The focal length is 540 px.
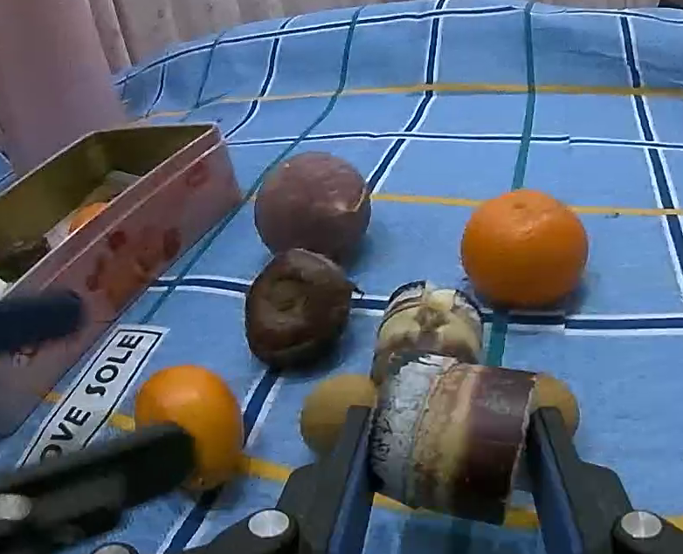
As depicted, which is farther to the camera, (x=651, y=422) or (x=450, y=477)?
(x=651, y=422)

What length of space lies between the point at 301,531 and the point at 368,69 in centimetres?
40.4

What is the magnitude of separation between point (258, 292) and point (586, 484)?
0.138m

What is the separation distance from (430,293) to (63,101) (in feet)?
1.539

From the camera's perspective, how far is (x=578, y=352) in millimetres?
167

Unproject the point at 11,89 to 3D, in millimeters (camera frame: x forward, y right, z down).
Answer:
(439, -339, -181)

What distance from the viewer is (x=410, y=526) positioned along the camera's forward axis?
0.132m

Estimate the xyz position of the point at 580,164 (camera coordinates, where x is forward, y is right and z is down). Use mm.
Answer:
(266, 128, -62)

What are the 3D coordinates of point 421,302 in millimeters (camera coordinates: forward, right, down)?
(159, 24, 8)

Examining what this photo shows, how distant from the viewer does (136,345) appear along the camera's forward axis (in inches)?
8.80

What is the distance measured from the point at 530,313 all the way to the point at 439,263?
0.050 meters

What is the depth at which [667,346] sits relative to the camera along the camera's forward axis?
155 mm

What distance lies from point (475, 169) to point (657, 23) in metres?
0.213

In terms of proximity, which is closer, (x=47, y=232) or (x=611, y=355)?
(x=611, y=355)

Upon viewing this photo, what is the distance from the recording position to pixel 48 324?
0.167m

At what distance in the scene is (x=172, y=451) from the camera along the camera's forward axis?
0.114 meters

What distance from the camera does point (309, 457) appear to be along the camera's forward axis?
0.525ft

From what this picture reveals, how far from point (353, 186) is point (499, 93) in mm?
201

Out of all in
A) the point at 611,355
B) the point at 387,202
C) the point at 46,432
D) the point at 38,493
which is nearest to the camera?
the point at 38,493

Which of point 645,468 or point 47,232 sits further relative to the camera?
point 47,232

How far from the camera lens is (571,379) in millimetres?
159

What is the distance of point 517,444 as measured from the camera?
92mm

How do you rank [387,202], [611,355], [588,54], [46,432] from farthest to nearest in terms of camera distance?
[588,54]
[387,202]
[46,432]
[611,355]
